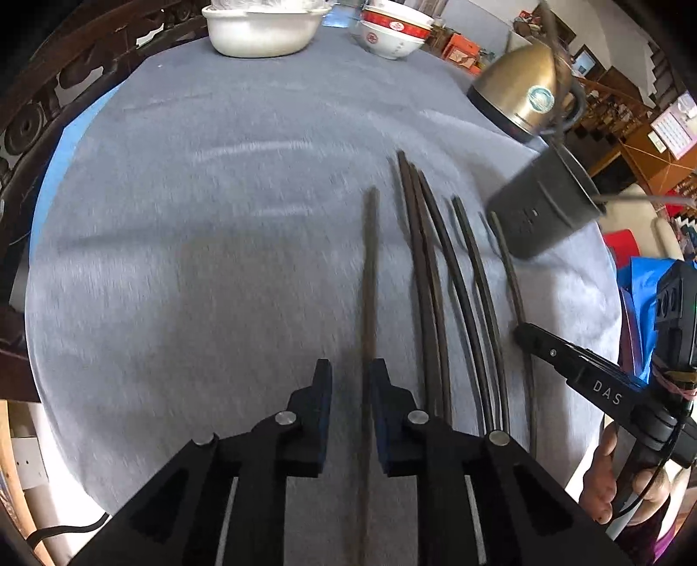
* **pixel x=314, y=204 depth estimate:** 164 millimetres
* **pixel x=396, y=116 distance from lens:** 232 millimetres
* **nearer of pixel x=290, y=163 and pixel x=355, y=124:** Pixel x=290, y=163
